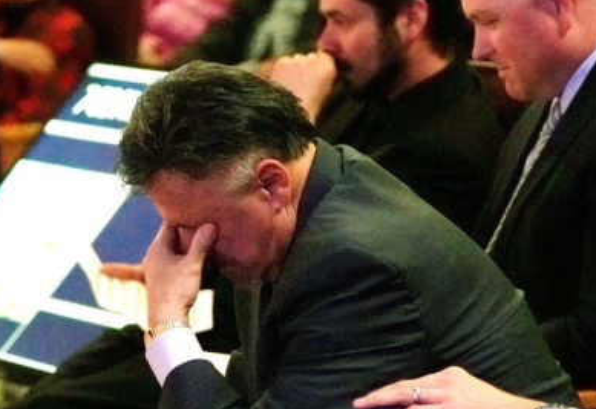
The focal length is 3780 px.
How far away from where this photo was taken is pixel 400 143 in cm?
596

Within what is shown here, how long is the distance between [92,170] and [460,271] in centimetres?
242

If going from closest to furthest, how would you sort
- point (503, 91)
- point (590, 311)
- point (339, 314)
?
1. point (339, 314)
2. point (590, 311)
3. point (503, 91)

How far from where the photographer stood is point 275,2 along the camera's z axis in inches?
342

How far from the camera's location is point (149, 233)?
6305 millimetres

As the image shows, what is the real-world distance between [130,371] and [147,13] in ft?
14.0

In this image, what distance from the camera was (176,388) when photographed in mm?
4402

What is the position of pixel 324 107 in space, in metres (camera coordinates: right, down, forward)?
(0.05, -0.17, 6.60)

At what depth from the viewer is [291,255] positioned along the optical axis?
4313 millimetres

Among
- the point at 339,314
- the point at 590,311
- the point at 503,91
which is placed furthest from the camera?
the point at 503,91

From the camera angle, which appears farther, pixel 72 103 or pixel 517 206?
pixel 72 103

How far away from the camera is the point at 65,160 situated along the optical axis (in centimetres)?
680

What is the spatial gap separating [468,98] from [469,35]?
453mm

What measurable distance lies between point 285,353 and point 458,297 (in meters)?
0.21

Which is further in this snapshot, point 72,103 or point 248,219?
point 72,103

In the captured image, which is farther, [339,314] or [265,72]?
[265,72]

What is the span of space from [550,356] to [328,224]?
0.40m

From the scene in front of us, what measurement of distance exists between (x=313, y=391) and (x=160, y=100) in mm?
396

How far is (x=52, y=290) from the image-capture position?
6.44 m

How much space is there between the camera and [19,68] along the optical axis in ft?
28.1

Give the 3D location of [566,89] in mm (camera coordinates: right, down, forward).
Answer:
(388, -166, 5482)

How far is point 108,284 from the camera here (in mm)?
6202

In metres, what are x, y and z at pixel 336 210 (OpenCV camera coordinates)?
(0.04, 0.01, 4.34)
